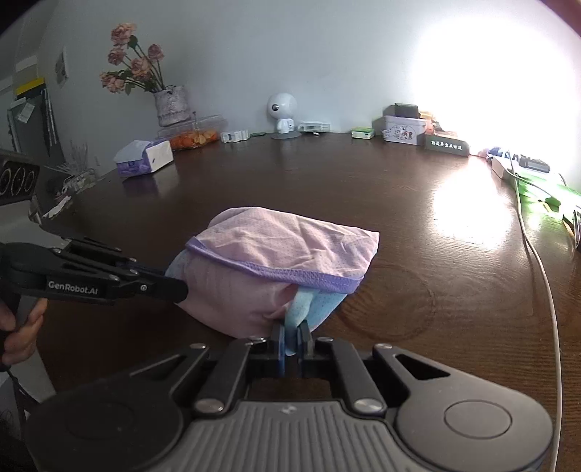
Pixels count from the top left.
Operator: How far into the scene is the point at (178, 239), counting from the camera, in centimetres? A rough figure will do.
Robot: In this image, the depth of the point at (178, 239) is roughly 31 cm.
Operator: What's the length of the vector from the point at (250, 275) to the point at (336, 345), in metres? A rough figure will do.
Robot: In the real scene, the point at (250, 275) and the point at (336, 345) are separated by 0.08 m, point to point.
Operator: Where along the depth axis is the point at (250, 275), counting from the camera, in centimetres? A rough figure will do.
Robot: The range from the camera to the point at (250, 275) is 16 cm.
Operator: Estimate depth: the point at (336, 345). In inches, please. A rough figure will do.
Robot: The range from the camera to the point at (336, 345) is 4 in.
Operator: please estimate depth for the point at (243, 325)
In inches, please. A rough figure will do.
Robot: Measured from the camera, the point at (243, 325) is 6 in away.
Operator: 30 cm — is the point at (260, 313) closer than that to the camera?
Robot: Yes
